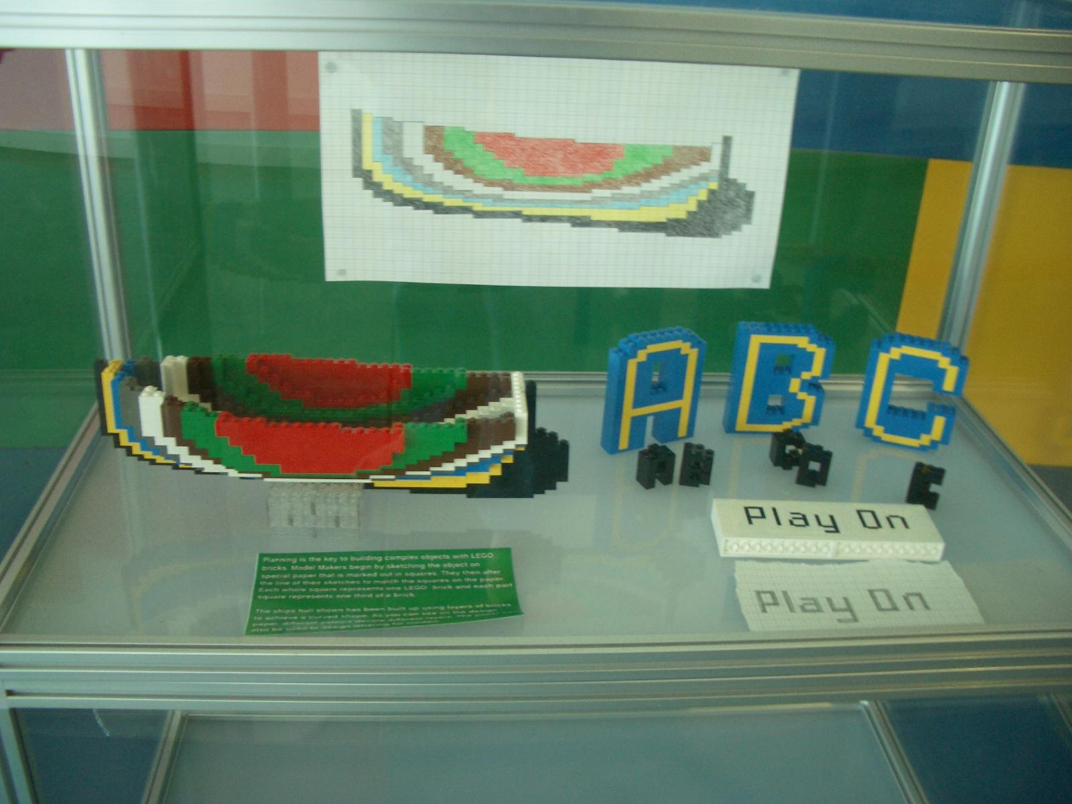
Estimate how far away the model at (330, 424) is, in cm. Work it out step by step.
Edges: (99, 407), (569, 442)
True size: about 32.8 cm
Size in the image = sqrt((569 - 99)^2 + (442 - 407)^2) = 471 px
Focal length: about 1080 px
Distance from the camera = focal length * true size / size in the image = 1080 * 32.8 / 471 = 75.2 cm
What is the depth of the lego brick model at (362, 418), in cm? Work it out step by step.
Edges: (99, 403), (568, 442)
True size: about 32.8 cm
Size in the image = sqrt((568 - 99)^2 + (442 - 403)^2) = 471 px
Distance from the camera = focal length * true size / size in the image = 1080 * 32.8 / 471 = 75.2 cm
